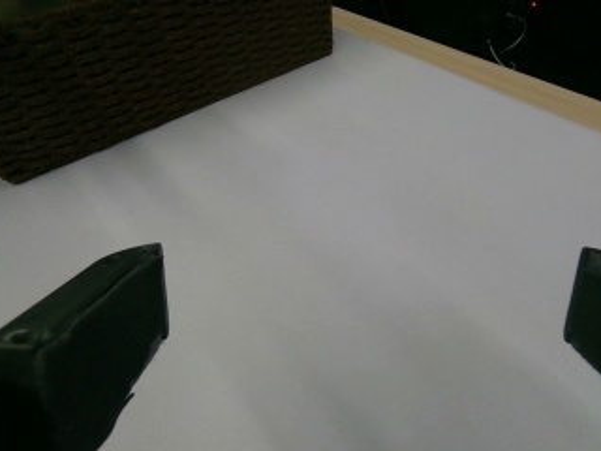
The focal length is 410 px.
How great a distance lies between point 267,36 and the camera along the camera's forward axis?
443 millimetres

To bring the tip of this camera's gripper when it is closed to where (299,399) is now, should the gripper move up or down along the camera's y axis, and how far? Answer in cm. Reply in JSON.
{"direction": "down", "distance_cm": 8.7}

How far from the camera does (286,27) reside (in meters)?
0.449

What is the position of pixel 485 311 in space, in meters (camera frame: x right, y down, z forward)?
(0.113, 0.052, 0.242)

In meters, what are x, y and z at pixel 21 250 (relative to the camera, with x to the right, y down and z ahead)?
(-0.212, 0.019, 0.322)

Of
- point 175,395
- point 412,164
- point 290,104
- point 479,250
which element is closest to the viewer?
point 175,395

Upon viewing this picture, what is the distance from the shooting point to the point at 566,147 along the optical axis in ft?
1.123

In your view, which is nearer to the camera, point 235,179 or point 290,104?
point 235,179

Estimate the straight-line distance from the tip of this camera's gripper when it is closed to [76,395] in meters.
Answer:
0.072

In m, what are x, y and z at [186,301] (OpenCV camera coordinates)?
(-0.074, 0.050, 0.272)

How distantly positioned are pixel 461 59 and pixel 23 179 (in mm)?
509

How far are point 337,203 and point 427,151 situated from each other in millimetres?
103

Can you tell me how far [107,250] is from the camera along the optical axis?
1.026 feet

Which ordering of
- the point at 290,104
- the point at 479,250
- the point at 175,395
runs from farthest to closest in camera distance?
the point at 290,104, the point at 479,250, the point at 175,395

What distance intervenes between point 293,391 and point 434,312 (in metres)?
0.096

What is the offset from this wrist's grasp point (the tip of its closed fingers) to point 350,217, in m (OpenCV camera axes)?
(0.023, -0.013, 0.198)

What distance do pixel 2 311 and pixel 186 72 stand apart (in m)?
0.259

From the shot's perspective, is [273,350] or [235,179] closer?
[273,350]

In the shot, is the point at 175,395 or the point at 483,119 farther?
the point at 483,119

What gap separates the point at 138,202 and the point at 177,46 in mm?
157

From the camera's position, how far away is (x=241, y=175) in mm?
358

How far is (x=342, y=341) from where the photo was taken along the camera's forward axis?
0.789 ft

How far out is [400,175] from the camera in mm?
337

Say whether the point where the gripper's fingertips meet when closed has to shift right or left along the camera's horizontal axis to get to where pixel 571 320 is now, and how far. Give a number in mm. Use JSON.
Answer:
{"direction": "right", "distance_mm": 42}

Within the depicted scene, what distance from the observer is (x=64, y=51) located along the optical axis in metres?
0.340

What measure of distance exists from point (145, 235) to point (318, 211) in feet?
0.438

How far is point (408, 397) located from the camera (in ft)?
0.699
